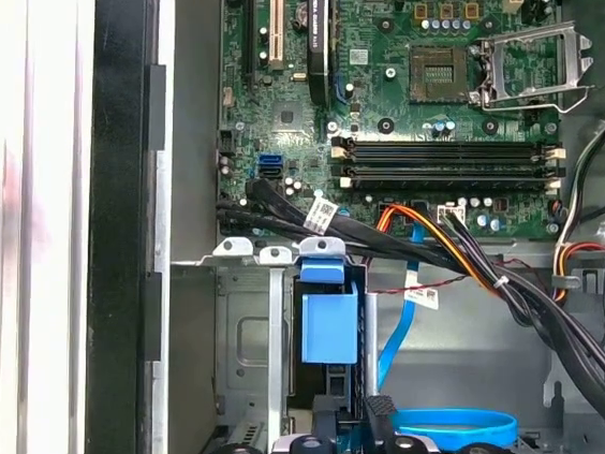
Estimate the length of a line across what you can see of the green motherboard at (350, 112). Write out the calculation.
True size ≈ 24.1 cm
Edge pixels: (221, 111), (556, 114)
Size in pixels = √((556 − 221)² + (114 − 111)²) = 335 px
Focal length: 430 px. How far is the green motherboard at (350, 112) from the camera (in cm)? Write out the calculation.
Distance = focal length × true size / size in pixels = 430 × 24.1 / 335 = 30.9 cm
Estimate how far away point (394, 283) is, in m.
0.32
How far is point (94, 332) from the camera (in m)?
0.15
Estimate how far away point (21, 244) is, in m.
0.33
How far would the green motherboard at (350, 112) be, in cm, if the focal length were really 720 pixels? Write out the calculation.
Distance = focal length × true size / size in pixels = 720 × 24.1 / 335 = 51.8 cm
